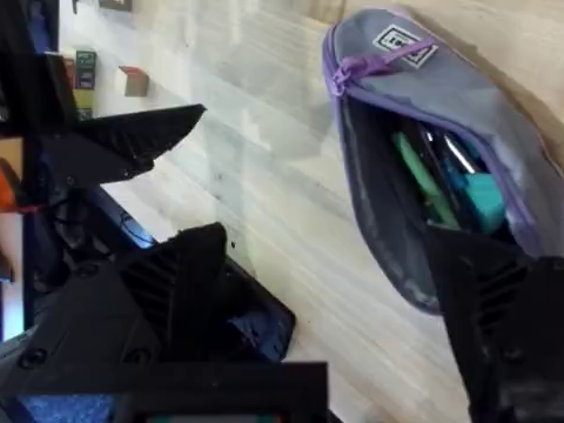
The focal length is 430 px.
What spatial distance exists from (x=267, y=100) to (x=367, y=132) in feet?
0.621

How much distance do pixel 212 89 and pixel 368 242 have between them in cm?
31.5

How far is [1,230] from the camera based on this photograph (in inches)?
58.28

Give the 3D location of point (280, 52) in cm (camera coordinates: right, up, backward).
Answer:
(-0.1, 15.5, -41.8)

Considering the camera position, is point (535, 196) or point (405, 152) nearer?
point (535, 196)

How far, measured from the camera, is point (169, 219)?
61.7 centimetres

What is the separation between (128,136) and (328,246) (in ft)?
0.688

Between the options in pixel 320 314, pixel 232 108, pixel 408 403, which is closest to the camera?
pixel 408 403

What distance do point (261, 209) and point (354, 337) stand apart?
0.168m

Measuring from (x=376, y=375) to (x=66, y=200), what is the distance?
9.538ft

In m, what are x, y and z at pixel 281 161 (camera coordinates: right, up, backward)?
(0.000, 0.051, -0.442)

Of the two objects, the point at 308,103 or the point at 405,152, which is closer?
the point at 405,152

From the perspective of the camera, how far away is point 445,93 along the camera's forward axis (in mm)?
233

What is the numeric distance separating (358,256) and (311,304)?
0.088 metres

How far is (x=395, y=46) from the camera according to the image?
27.3 centimetres

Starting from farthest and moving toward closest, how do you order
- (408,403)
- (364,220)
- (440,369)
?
1. (408,403)
2. (440,369)
3. (364,220)

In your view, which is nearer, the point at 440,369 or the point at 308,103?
the point at 440,369

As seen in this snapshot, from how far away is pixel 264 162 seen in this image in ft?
1.509

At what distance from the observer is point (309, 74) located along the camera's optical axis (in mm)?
397

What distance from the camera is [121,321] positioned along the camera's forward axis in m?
0.149

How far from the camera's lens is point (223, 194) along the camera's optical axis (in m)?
0.519

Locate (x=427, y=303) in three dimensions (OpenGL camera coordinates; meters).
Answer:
(0.087, -0.055, -0.251)

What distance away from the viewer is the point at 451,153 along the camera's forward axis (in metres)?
0.278
